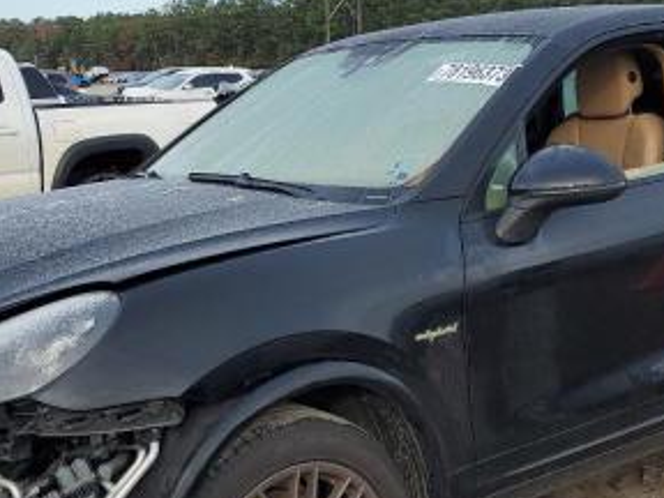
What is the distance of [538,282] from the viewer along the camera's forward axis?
352cm

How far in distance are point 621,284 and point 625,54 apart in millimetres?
926

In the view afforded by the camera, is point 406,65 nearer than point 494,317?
No

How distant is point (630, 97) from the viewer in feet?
14.0

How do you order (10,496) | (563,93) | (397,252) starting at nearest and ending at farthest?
(10,496)
(397,252)
(563,93)

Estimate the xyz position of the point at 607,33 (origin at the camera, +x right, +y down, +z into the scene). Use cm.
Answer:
(89, -69, 401)

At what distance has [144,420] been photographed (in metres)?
2.79

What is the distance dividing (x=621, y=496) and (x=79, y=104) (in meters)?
6.79

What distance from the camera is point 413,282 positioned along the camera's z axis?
326cm

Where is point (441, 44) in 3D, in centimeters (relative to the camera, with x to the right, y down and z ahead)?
(37, -68, 418)

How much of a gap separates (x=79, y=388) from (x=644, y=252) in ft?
6.22

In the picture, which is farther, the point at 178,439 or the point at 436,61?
the point at 436,61

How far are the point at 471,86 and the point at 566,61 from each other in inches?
12.5

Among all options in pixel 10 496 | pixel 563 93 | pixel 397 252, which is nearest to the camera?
pixel 10 496

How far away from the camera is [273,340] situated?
297 cm

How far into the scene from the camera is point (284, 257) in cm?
311

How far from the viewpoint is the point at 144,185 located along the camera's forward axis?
412 centimetres

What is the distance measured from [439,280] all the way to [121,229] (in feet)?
2.83

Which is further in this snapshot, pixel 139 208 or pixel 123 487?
pixel 139 208

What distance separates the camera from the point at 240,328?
2.93m

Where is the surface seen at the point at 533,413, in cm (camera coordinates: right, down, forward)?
(58, 48, 355)

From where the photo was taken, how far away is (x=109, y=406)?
8.96ft

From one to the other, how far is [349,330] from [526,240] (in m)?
0.68
